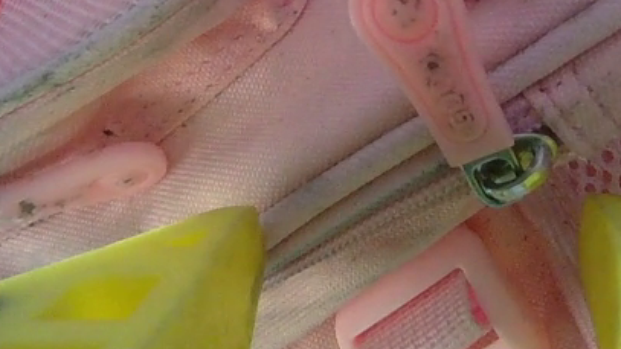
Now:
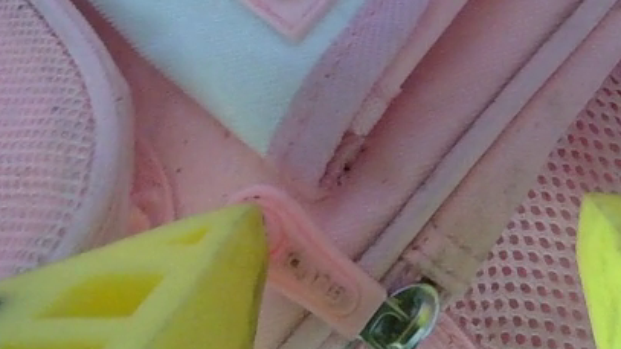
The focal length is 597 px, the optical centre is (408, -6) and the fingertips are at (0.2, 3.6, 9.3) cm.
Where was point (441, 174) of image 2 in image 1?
[602, 10]
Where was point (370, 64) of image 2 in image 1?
out of view
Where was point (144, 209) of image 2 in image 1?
out of view
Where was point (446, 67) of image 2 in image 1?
out of view
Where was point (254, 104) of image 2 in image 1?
out of view
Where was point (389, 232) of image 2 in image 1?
[515, 61]
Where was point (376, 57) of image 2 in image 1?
out of view
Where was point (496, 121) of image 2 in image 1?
out of view
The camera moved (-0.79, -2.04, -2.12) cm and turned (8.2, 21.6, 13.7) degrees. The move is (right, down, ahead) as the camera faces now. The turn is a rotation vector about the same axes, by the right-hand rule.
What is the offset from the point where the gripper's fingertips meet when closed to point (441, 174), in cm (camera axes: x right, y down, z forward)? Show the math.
In image 1: (602, 10)
Lens distortion: small
With the camera's turn undone = (602, 10) rotated by (-8.2, -21.6, -13.7) degrees = (381, 75)
Parallax in y = 75 − 174 = -99 px
Pixels from centre = 75 − (-6) = 81 px
Depth = (focal length × move down − pixels from centre × move ahead) ÷ parallax = (597 × (-2.04) − 81 × (-2.12)) ÷ (-99) = (-1217.88 − (-171.72)) ÷ (-99) = -1046.16 ÷ (-99) = 10.6 cm
Right of the camera = (x − centre x) × depth ÷ focal length = (441 − 408) × 10.6 ÷ 597 = 0.6 cm
Down from the camera = (y − centre y) × depth ÷ focal length = (174 − (-6)) × 10.6 ÷ 597 = 3.2 cm
Offset = (right, down, depth) − fingertips = (0.6, 3.2, 10.6) − (0.2, 3.6, 9.3) = (0.4, -0.4, 1.3) cm
If I closed now, would that point be between the fingertips? maybe
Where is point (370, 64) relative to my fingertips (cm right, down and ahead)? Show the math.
In image 1: out of view, so can't triangulate
Estimated depth ≈ 10.2 cm
Right of the camera = (x − centre x) × depth ÷ focal length = (370 − 408) × 10.2 ÷ 597 = -0.6 cm
Down from the camera = (y − centre y) × depth ÷ focal length = (64 − (-6)) × 10.2 ÷ 597 = 1.2 cm
Offset = (right, down, depth) − fingertips = (-0.6, 1.2, 10.2) − (0.2, 3.6, 9.3) = (-0.8, -2.4, 0.9) cm
If I closed now, would that point be between the fingertips? no
